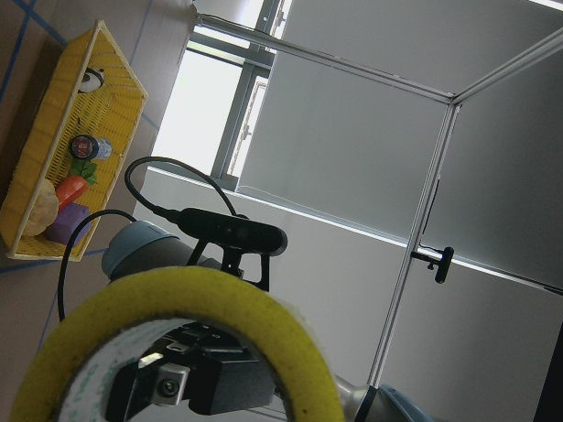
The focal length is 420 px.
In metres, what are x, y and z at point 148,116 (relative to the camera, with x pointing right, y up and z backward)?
(-0.386, 0.274, -1.234)

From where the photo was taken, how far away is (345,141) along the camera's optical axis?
2657 millimetres

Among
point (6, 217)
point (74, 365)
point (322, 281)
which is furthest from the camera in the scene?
point (322, 281)

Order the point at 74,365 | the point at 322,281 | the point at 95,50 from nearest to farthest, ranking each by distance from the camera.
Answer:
the point at 74,365
the point at 95,50
the point at 322,281

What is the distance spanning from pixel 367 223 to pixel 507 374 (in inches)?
49.03

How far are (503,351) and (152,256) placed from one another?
2.737 meters

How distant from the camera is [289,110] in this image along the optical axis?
2.644 metres

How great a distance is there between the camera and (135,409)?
0.690 ft

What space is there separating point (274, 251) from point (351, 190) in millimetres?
2383

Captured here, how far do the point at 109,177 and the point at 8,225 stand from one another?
0.295m

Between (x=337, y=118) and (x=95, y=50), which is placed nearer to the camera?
(x=95, y=50)

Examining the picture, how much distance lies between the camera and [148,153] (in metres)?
1.342

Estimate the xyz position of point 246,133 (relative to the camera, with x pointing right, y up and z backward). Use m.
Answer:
(-0.231, 0.516, -2.817)

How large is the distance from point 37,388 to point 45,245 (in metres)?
0.713

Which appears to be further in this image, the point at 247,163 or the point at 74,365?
the point at 247,163

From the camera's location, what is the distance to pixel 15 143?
2.128ft

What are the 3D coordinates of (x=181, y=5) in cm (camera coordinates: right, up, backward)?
(-28.4, 58.7, -120.8)

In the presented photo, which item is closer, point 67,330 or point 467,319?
point 67,330

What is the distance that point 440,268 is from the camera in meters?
1.354

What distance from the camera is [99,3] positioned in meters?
0.767

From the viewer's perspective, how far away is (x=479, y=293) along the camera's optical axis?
2581 mm

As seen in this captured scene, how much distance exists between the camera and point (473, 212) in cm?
271.1

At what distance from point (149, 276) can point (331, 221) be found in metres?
2.521
